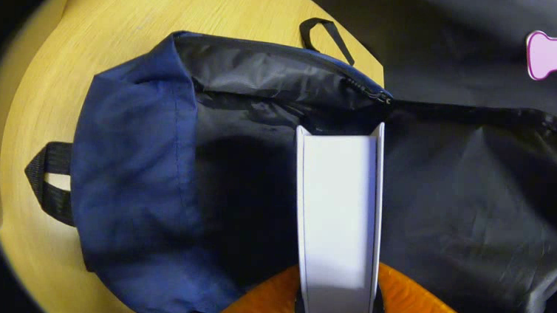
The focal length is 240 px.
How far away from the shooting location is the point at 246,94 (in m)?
0.20

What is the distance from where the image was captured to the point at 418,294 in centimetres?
7.8

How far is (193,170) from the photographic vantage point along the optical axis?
169 millimetres

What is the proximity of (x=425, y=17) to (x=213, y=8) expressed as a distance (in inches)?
14.01

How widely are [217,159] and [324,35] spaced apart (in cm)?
29.2

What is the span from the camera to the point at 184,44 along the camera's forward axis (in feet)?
0.49

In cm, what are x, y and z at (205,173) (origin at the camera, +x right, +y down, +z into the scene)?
(-5.7, 1.4, 17.8)

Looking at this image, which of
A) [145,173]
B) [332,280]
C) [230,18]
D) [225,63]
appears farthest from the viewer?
[230,18]

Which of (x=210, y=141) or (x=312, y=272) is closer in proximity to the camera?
(x=312, y=272)

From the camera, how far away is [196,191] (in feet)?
0.56

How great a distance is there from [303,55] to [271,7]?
0.499 ft

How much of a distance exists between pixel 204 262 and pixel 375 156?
0.16 m

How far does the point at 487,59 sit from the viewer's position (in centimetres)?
32.2

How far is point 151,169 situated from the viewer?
5.68 inches

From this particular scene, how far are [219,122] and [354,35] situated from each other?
422mm

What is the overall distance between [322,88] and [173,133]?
0.446 feet

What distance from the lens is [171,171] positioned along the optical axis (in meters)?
0.15

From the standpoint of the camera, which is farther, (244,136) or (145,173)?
(244,136)

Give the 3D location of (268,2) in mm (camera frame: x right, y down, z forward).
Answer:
(-32, -233, 257)

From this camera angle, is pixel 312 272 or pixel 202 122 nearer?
pixel 312 272

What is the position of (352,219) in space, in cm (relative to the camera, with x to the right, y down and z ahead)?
(3.0, 3.0, 9.0)

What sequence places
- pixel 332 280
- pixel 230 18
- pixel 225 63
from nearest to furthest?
pixel 332 280 < pixel 225 63 < pixel 230 18

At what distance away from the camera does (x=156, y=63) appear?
0.14m
